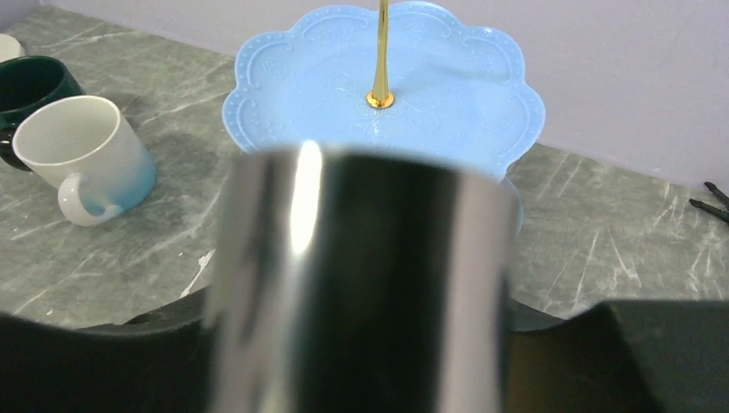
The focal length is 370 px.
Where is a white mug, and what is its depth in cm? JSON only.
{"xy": [76, 144], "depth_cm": 38.0}
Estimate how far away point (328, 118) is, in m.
0.185
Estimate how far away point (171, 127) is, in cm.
45.9
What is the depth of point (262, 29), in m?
0.491
